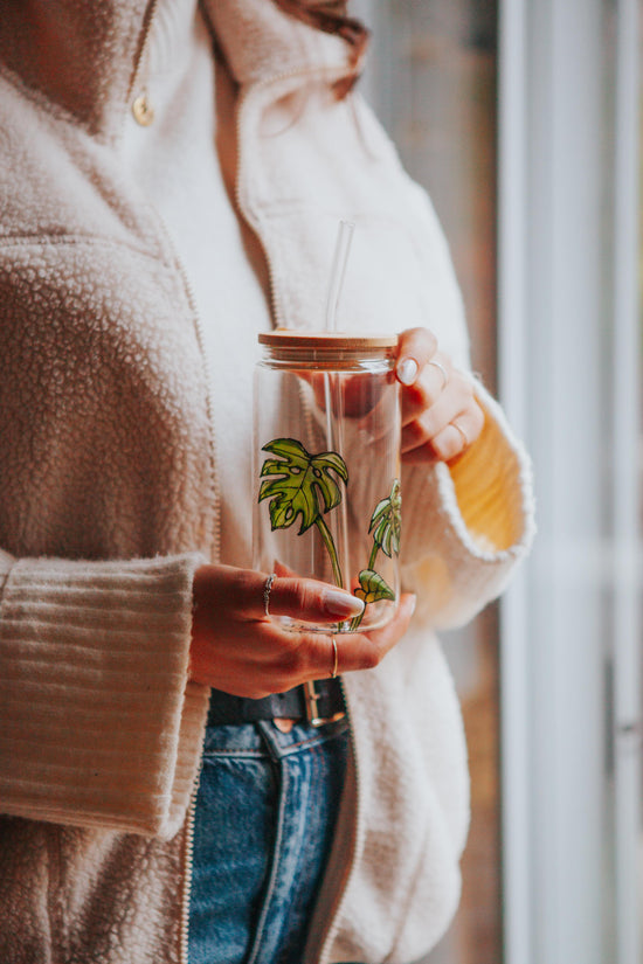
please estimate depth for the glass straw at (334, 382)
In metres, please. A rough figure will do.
0.62 m
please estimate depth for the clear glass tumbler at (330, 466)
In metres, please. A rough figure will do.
0.60 m
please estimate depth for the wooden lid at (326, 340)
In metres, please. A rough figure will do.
0.58 m
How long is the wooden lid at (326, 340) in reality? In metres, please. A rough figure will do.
0.06 m
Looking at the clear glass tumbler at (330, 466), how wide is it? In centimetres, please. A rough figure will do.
7 cm
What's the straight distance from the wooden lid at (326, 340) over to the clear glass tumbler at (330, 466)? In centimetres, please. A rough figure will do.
6 cm
